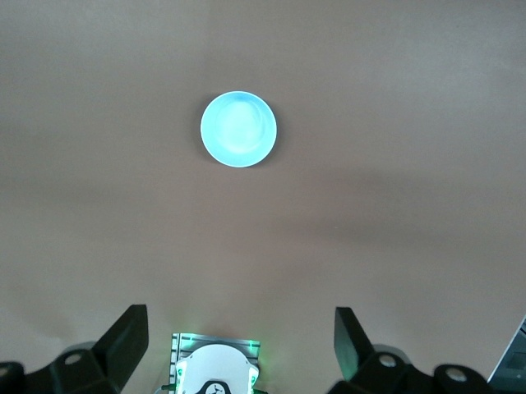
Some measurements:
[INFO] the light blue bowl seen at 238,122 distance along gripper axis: 40 cm.
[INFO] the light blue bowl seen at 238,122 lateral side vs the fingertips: Left.
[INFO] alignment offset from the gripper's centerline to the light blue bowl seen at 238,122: 3 cm left and 14 cm up.
